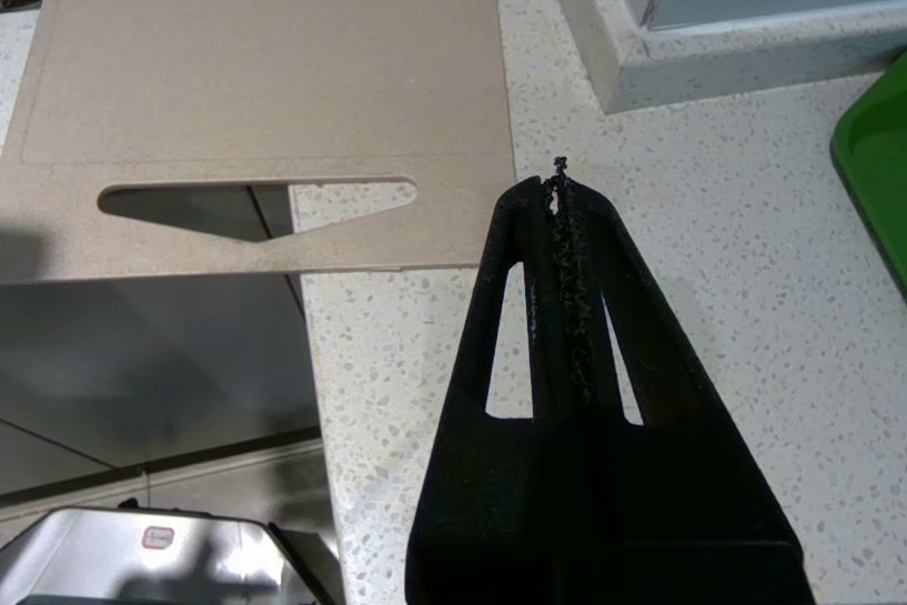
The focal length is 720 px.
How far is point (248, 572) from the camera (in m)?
0.779
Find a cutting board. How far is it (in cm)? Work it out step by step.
Location: (266, 51)
Edges: (29, 55), (498, 37)
Apparent size = √((498 - 29)² + (55 - 37)²) = 469 px
True size ≈ 24.9 cm
Distance from the camera = focal length × true size / apparent size = 720 × 24.9 / 469 = 38.2 cm
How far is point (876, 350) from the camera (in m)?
0.327
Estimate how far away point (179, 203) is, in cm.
34.7
